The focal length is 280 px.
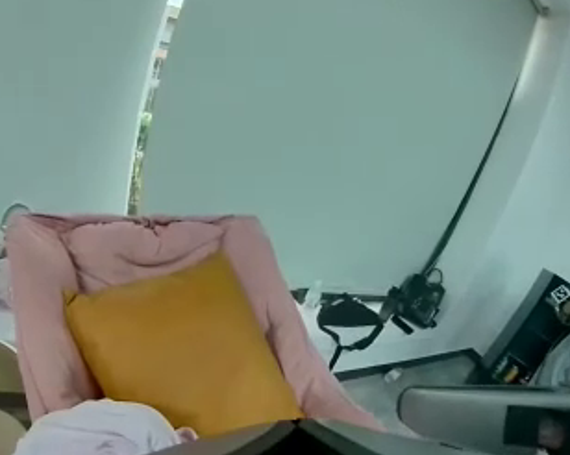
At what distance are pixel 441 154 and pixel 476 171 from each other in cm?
38.4

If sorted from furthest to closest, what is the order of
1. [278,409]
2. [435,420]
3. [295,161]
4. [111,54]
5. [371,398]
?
[371,398] → [295,161] → [111,54] → [278,409] → [435,420]

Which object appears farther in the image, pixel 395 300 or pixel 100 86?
pixel 395 300

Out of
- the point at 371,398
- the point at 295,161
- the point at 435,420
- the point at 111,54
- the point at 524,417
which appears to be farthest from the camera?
the point at 371,398

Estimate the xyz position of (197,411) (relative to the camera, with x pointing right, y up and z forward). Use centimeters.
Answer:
(-16.1, -32.0, 41.2)

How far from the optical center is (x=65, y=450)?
0.210 meters

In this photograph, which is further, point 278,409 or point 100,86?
point 100,86

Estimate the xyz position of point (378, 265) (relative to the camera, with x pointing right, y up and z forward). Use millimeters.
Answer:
(510, -196, 1468)

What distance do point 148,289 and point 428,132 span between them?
132.9cm

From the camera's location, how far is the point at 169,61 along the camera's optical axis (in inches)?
29.68

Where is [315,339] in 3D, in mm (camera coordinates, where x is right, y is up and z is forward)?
(138, -498, 1175)

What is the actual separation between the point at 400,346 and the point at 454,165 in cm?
112.5

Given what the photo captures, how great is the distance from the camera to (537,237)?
165.3 cm

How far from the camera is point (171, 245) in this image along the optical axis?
636 millimetres

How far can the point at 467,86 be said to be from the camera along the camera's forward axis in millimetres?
1238

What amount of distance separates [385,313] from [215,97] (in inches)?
52.81

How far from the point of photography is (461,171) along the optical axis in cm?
145.9

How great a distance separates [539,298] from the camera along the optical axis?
1380 mm

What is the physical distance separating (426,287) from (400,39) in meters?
1.318

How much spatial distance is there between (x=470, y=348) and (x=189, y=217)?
2612 millimetres

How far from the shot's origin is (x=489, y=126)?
55.74 inches

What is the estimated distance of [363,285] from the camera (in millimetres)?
1481

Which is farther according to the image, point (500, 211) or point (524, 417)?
point (500, 211)
